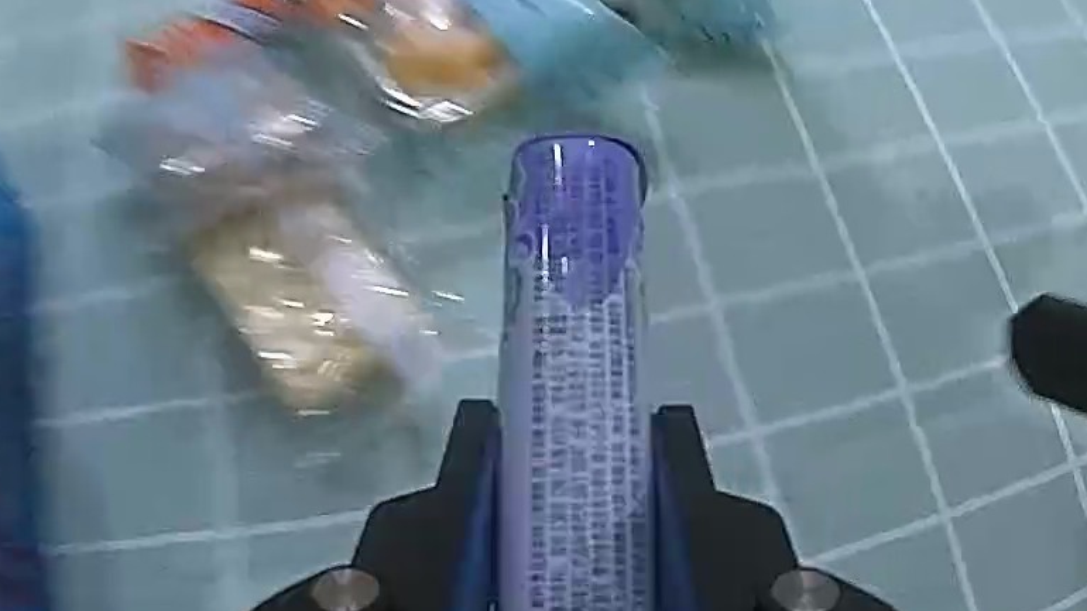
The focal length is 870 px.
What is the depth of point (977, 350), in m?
0.222
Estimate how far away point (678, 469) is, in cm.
9.9
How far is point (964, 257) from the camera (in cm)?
23.6
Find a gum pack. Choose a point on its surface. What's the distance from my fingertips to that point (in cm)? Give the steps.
Where the fingertips would meet: at (569, 424), depth: about 13.1 cm
Gum pack: at (571, 424), depth: about 10.6 cm
Ahead = object depth - fingertip depth = 10.6 - 13.1 = -2.5 cm
Right of the fingertips: about 0.0 cm
Down from the fingertips: about -0.6 cm
Straight-line distance = sqrt(ahead^2 + right^2 + down^2) = sqrt((-2.5)^2 + 0.0^2 + (-0.6)^2) = 2.6 cm
